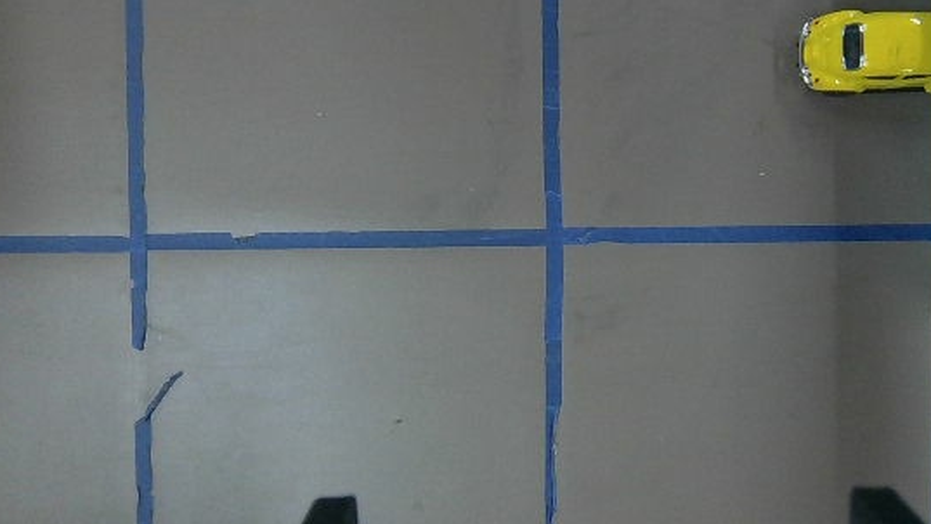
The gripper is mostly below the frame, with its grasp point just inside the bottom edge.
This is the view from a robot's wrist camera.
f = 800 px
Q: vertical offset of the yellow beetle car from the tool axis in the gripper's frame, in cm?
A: 12.3 up
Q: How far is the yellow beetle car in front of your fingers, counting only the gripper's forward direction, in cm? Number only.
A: 29.7
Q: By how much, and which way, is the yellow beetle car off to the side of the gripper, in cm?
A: 16.2 right
